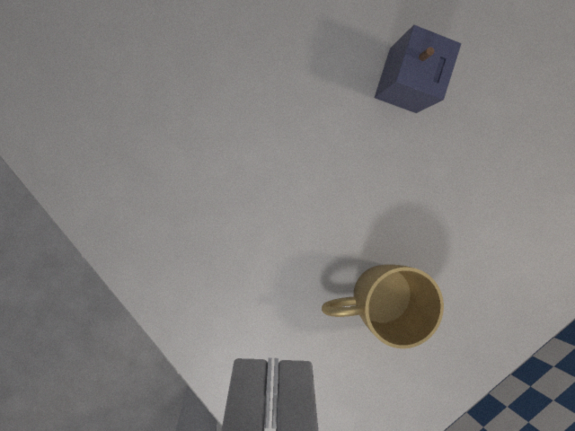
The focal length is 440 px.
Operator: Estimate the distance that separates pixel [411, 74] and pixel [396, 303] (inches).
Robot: 10.1
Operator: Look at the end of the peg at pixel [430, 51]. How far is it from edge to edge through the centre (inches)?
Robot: 0.3
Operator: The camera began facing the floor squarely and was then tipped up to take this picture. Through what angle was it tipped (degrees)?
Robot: 8
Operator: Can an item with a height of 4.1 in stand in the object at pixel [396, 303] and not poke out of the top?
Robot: No
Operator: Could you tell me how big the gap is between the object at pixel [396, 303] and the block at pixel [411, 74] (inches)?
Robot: 6.9
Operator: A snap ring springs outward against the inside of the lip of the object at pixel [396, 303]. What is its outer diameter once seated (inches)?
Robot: 3.0
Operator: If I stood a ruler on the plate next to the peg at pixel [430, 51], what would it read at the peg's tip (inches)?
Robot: 0.7
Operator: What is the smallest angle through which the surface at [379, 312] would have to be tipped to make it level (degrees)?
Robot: 0
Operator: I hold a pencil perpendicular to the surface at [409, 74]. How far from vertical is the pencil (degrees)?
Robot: 0
